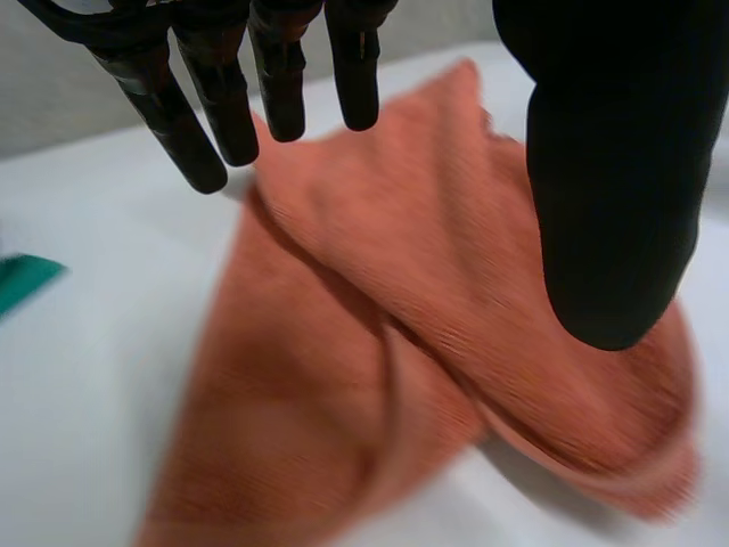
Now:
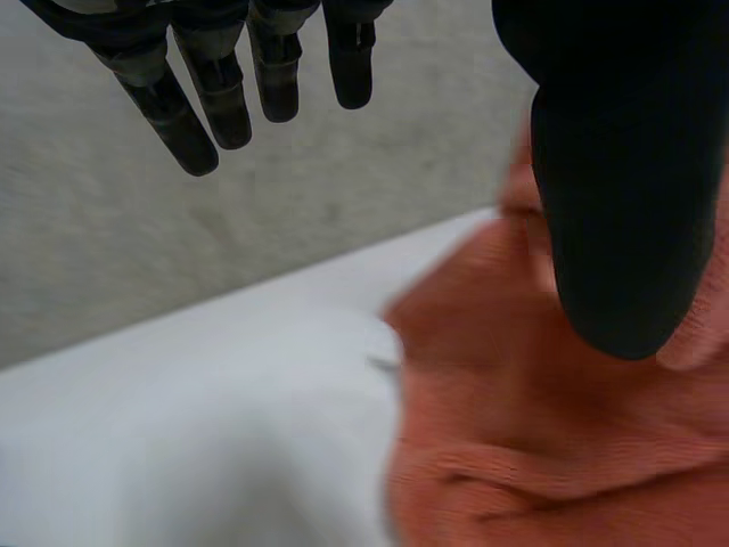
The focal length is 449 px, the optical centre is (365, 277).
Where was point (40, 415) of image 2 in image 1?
[24, 193]
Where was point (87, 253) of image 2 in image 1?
[39, 54]
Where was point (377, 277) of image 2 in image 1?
[323, 102]
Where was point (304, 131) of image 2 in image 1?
out of view
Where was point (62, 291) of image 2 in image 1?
[19, 92]
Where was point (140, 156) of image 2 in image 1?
out of view
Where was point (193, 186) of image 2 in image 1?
out of view
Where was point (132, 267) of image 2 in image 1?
[87, 74]
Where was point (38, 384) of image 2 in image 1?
[14, 174]
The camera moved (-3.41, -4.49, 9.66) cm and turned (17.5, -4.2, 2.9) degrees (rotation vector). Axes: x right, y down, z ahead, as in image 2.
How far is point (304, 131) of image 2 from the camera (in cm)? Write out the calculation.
Same point in image 1: out of view, so can't triangulate
Depth ≈ 64.1 cm
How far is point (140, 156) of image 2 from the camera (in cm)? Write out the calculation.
Same point in image 1: out of view, so can't triangulate
Depth ≈ 53.5 cm
